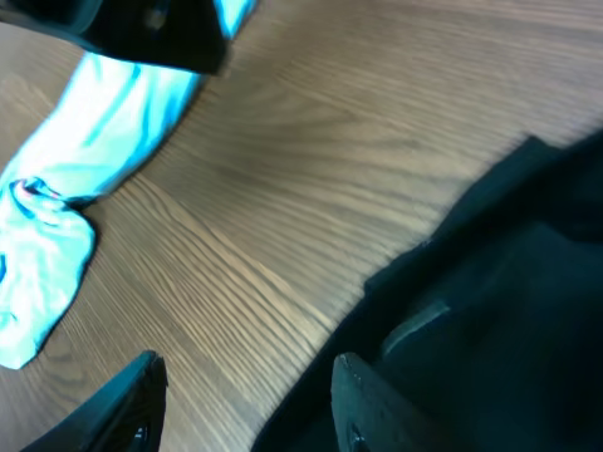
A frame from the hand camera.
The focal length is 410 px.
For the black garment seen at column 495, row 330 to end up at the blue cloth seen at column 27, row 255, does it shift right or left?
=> left
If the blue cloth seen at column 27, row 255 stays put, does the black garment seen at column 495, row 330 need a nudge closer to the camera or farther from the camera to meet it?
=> farther
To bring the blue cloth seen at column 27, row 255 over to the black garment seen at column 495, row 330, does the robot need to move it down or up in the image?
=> down
